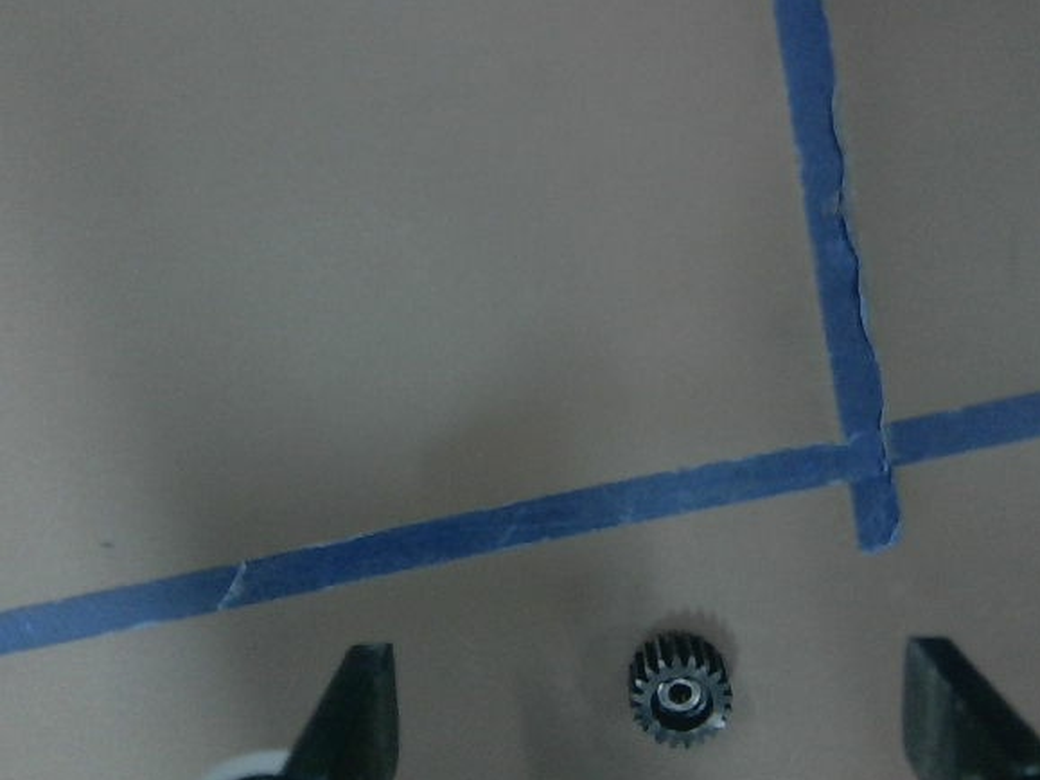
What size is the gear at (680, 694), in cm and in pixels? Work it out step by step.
Actual size ≈ 2.4 cm
Opposite edges: (680, 633), (680, 744)
Size in pixels = 744 − 633 = 111 px
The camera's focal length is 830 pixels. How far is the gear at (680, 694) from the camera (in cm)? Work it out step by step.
Depth = focal length × actual size / size in pixels = 830 × 2.4 / 111 = 17.9 cm
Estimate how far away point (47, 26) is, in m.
0.164
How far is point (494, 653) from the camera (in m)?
0.186
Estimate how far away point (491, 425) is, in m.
0.177
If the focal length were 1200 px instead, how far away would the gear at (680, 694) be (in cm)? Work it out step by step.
Depth = focal length × actual size / size in pixels = 1200 × 2.4 / 111 = 25.9 cm
